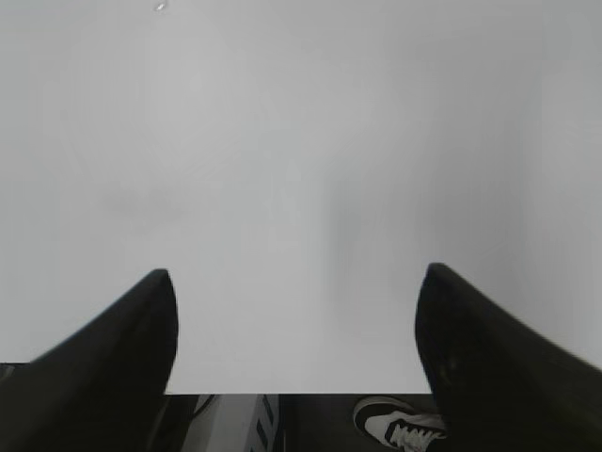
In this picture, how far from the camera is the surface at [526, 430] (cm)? Roughly 7.1 cm from the viewpoint.
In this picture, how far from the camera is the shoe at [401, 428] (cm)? Roughly 72.4 cm from the viewpoint.
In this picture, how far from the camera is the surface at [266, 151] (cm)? Roughly 28.3 cm from the viewpoint.
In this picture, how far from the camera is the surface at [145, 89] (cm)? Roughly 27.2 cm from the viewpoint.
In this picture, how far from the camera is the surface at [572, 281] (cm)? Roughly 30.6 cm from the viewpoint.
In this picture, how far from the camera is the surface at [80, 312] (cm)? Roughly 31.4 cm from the viewpoint.
